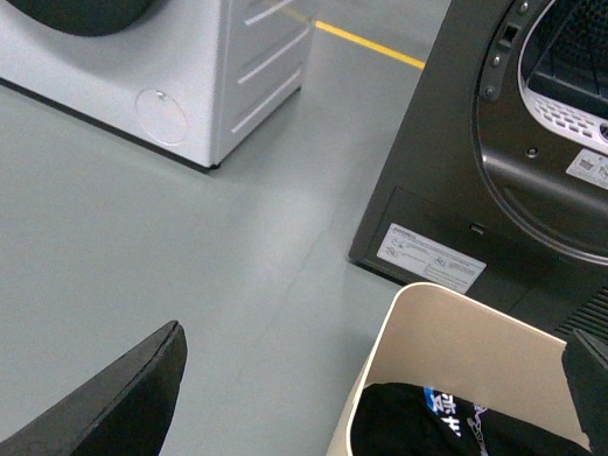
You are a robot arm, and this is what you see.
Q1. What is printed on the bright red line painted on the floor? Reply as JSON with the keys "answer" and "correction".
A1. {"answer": null, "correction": "The line on the floor is yellow, not red, and no printing is visible on it."}

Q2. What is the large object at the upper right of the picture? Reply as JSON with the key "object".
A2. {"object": "a dark front-loading laundry machine with its drum opening visible"}

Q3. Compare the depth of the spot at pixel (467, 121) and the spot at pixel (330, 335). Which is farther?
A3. the spot at pixel (330, 335)

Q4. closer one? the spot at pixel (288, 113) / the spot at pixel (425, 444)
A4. the spot at pixel (425, 444)

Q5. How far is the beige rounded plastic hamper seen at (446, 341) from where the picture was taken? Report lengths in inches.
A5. approximately 23.1 inches

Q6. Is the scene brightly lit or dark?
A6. Brightly lit

